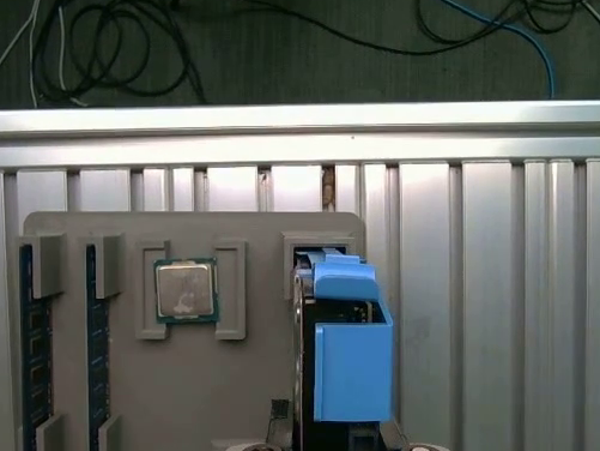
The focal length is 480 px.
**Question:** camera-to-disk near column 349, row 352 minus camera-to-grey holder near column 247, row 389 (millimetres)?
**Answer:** -176 millimetres

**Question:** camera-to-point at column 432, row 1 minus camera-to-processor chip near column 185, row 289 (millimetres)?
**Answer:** 863 millimetres

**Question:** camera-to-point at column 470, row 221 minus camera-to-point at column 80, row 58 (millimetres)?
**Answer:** -851 millimetres

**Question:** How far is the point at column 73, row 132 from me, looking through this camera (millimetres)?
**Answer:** 297 millimetres

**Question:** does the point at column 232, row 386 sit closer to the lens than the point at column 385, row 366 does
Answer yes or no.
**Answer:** no

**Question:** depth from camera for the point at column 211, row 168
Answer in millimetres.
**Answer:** 298 millimetres

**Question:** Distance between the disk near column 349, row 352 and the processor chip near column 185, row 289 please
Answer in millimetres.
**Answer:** 182 millimetres

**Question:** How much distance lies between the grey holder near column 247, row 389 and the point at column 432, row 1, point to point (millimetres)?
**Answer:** 1122 millimetres

